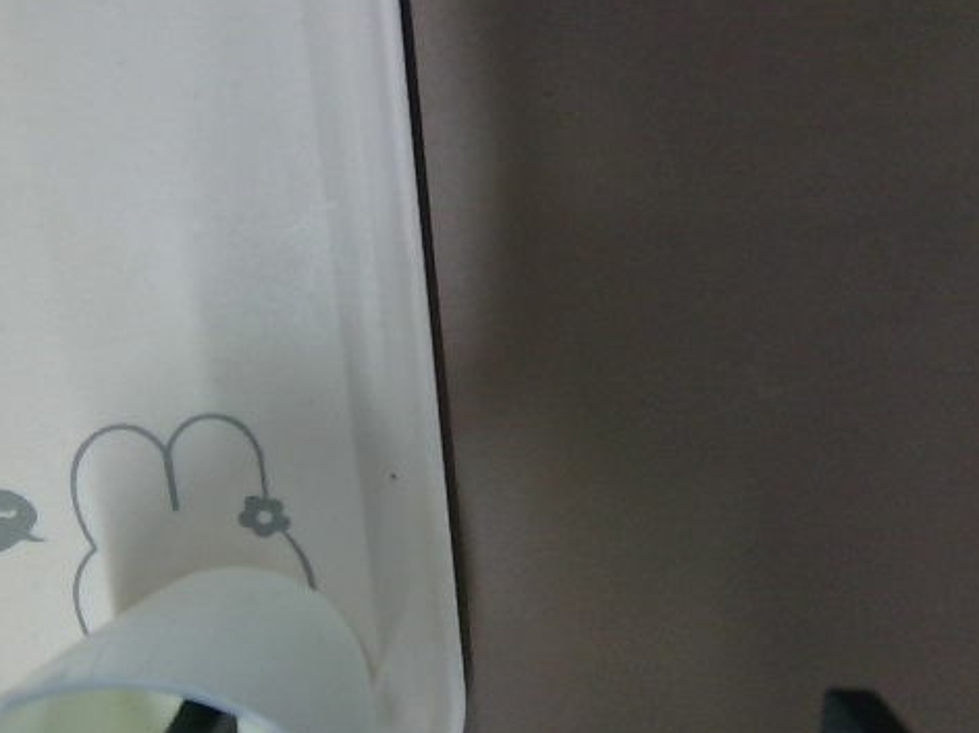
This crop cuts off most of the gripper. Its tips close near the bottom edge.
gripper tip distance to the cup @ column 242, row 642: 6 centimeters
